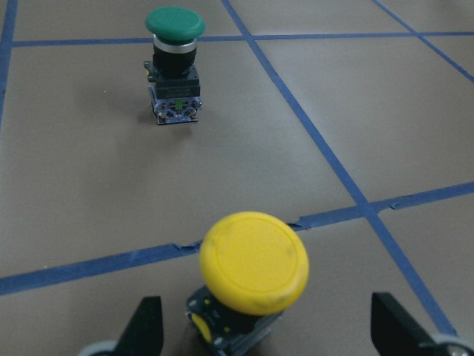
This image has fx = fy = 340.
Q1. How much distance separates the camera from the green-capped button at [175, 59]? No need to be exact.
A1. ~232 millimetres

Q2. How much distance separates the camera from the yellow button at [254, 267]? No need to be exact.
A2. ~116 millimetres

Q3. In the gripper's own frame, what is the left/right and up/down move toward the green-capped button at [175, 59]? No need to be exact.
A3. 55 millimetres to the left / 132 millimetres up

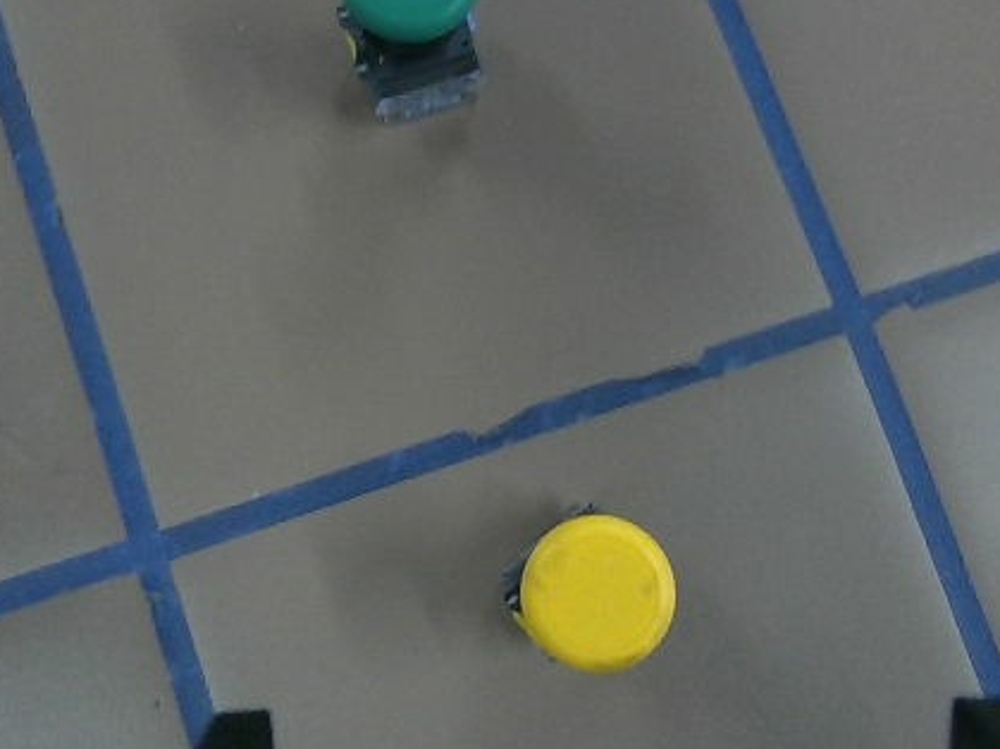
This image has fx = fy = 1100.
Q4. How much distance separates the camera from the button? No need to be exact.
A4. ~275 millimetres

